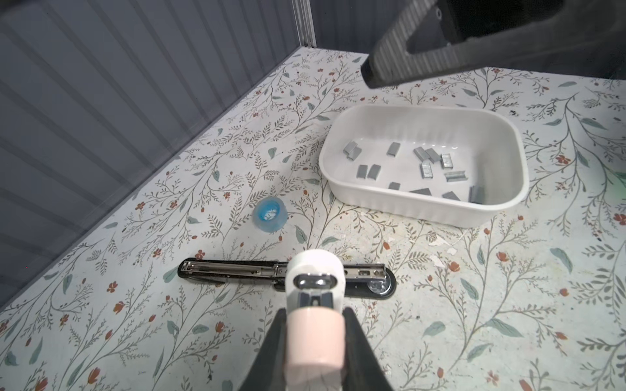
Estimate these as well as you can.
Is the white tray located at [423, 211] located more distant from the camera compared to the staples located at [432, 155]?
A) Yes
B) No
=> B
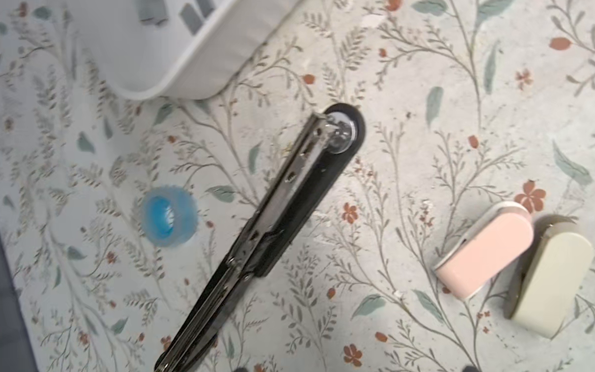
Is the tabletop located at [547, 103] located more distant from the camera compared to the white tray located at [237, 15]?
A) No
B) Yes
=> A
